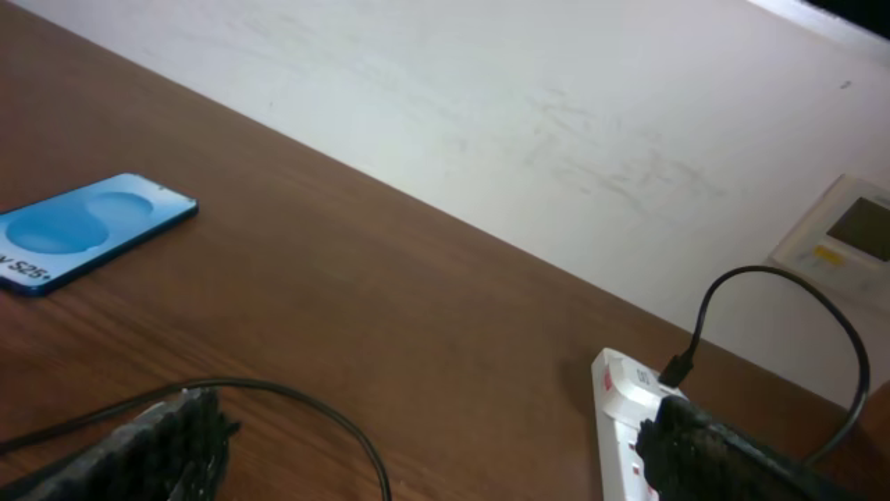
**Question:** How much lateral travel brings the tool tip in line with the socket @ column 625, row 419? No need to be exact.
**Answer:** Close to 0.14 m to the right.

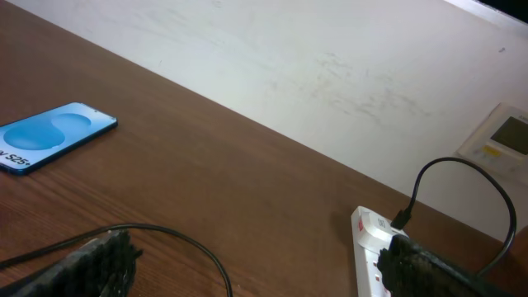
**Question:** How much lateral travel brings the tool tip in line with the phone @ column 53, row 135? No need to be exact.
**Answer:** Close to 0.26 m to the left.

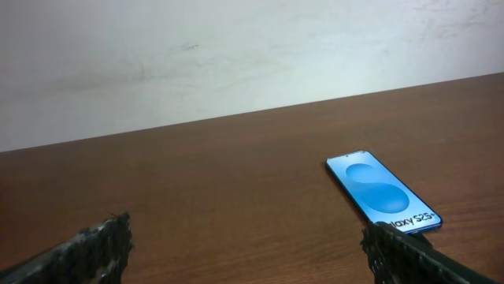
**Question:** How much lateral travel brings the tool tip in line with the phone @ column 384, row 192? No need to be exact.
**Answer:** Close to 0.17 m to the right.

